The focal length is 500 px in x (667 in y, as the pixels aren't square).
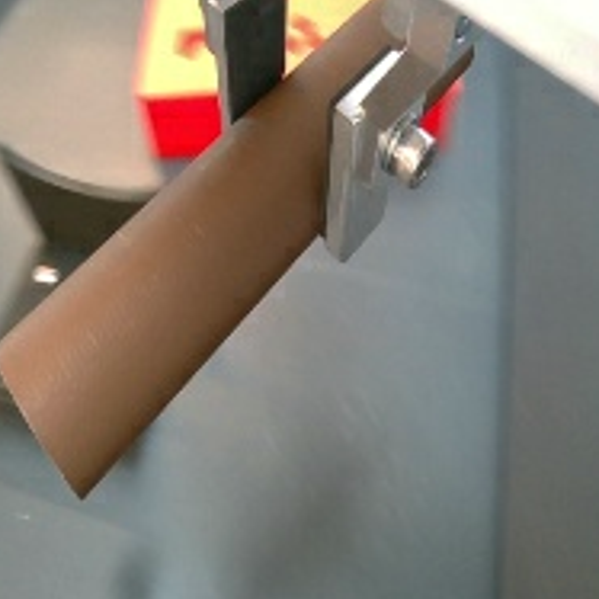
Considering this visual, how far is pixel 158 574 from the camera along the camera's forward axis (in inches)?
10.63

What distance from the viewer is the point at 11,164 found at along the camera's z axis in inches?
11.96

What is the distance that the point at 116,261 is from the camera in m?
0.11

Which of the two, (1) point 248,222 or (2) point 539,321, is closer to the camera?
(1) point 248,222

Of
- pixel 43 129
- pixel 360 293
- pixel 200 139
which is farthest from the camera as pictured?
pixel 43 129

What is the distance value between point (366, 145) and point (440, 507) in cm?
21.7

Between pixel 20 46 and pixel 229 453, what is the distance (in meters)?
0.37

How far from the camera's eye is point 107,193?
305 mm

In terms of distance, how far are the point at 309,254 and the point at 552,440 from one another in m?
0.17

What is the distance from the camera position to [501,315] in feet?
1.10

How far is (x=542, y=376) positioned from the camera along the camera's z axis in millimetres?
290

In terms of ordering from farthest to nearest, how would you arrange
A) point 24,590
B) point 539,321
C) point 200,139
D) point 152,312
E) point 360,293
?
1. point 200,139
2. point 360,293
3. point 539,321
4. point 24,590
5. point 152,312

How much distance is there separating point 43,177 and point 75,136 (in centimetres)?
11.3

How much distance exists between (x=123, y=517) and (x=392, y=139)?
242mm

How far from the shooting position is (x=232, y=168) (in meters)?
0.12

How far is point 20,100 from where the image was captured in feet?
1.39

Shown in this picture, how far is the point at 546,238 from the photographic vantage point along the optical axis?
0.33 m

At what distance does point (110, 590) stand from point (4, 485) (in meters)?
0.08

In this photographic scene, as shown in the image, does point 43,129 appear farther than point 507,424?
Yes

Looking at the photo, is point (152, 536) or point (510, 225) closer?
point (152, 536)

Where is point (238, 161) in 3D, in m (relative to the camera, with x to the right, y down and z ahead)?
(-0.015, -0.026, 0.125)

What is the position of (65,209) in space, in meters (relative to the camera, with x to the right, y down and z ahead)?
(-0.155, -0.045, 0.322)

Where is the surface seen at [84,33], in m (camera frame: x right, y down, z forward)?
(-0.207, -0.193, 0.463)
